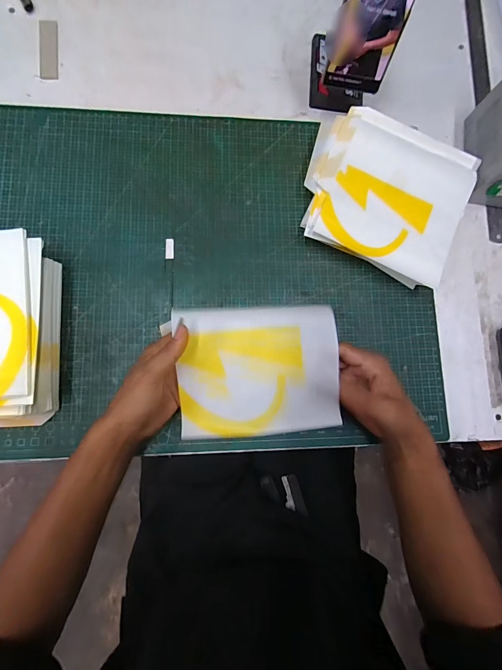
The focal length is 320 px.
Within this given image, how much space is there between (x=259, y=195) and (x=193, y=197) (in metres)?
0.09

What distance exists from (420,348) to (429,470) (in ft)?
0.54

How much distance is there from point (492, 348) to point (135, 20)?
699mm

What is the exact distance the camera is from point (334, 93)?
0.47 meters

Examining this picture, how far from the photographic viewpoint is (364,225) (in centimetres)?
42.3

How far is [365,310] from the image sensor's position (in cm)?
43.1

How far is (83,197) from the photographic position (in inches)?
16.42

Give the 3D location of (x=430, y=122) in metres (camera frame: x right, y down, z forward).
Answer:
(0.282, -0.334, 0.496)

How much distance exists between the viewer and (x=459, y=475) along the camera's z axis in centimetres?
115.9

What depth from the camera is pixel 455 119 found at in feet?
1.64

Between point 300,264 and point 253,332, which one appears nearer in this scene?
point 253,332

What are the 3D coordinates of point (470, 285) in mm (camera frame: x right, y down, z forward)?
(320, -72, 459)

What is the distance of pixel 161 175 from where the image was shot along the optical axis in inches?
16.99

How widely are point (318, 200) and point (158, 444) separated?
0.37 meters

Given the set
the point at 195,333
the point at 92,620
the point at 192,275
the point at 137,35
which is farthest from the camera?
the point at 92,620

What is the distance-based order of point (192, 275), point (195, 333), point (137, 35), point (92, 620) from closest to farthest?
1. point (195, 333)
2. point (192, 275)
3. point (137, 35)
4. point (92, 620)

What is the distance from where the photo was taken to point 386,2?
35.1 cm

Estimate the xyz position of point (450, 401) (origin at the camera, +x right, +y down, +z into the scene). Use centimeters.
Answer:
(26.7, 8.9, 42.2)

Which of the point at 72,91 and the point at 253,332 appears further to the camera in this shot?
the point at 72,91

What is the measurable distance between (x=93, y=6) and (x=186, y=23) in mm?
135

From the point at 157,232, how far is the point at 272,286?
0.552 feet

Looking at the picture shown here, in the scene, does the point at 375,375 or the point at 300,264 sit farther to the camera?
the point at 300,264

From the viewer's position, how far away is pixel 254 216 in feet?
1.43
